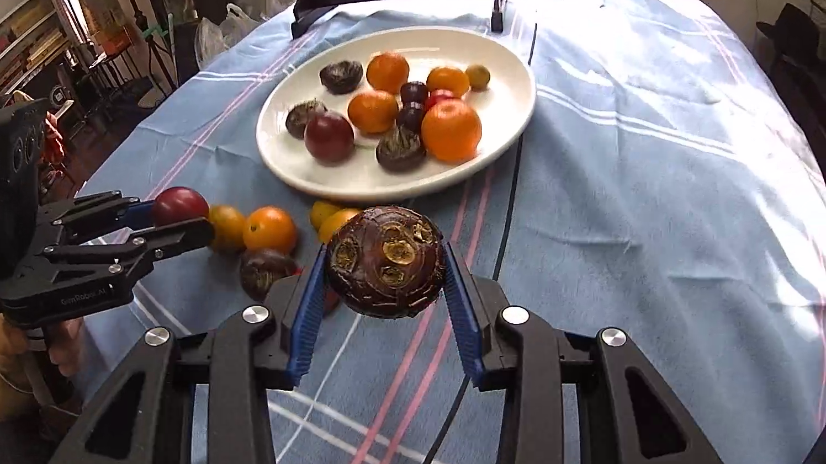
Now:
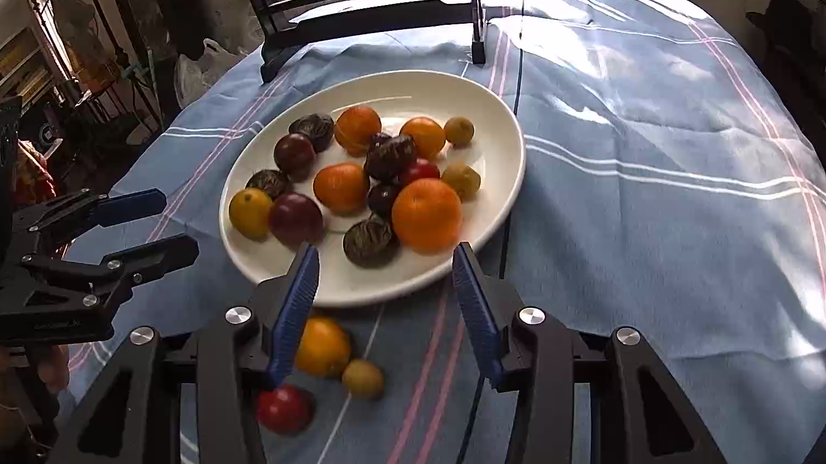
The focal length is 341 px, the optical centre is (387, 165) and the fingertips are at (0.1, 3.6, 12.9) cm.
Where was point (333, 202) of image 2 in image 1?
[365, 122]
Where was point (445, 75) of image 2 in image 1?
[467, 32]
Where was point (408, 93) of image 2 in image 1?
[434, 46]
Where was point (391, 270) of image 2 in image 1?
[417, 174]
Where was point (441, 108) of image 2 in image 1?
[462, 58]
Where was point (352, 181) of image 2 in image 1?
[384, 104]
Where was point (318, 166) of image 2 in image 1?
[351, 97]
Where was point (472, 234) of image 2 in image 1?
[486, 149]
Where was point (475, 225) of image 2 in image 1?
[489, 144]
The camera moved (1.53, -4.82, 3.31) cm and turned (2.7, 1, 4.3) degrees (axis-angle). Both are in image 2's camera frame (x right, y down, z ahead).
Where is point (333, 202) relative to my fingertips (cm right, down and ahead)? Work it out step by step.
Match in image 1: (365, 122)
Lens distortion: small
With the camera's turn undone = (365, 122) rotated by (-2.7, -1, -4.3) degrees = (357, 140)
Parallax in y = 140 - 202 = -62 px
Pixels from centre = 140 - 165 = -25 px
Depth = (focal length × move down - pixels from centre × move ahead) / parallax = (341 × (-4.82) - (-25) × 3.31) / (-62) = (-1643.62 - (-82.75)) / (-62) = -1560.87 / (-62) = 25.2 cm
Right of the camera = (x - centre x) × depth / focal length = (333 - 387) × 25.2 / 341 = -4.0 cm
Down from the camera = (y - centre y) × depth / focal length = (202 - 165) × 25.2 / 341 = 2.7 cm
Offset = (right, down, depth) - fingertips = (-4.0, 2.7, 25.2) - (0.1, 3.6, 12.9) = (-4.1, -0.9, 12.3) cm
Between the fingers? no
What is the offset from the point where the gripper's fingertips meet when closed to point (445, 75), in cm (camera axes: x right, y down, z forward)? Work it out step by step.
Match in image 1: (467, 32)
Lens distortion: too large to triangulate
Depth ≈ 32.6 cm
Right of the camera ≈ 5.8 cm
Down from the camera ≈ -8.9 cm
Offset = (right, down, depth) - fingertips = (5.8, -8.9, 32.6) - (0.1, 3.6, 12.9) = (5.7, -12.5, 19.7) cm
Between the fingers? no
